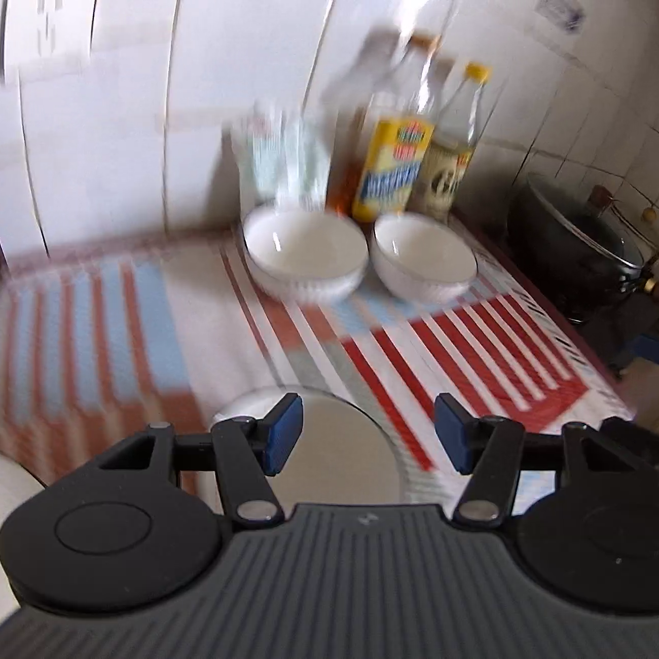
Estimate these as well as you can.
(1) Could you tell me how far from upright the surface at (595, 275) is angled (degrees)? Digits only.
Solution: 5
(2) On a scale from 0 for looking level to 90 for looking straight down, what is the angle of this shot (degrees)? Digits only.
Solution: 48
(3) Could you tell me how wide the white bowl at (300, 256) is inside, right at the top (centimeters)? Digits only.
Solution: 10.7
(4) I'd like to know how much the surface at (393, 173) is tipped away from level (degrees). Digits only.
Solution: 87
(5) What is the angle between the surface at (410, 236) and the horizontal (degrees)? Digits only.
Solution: 46
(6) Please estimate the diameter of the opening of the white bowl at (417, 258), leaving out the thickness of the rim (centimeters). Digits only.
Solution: 10.8
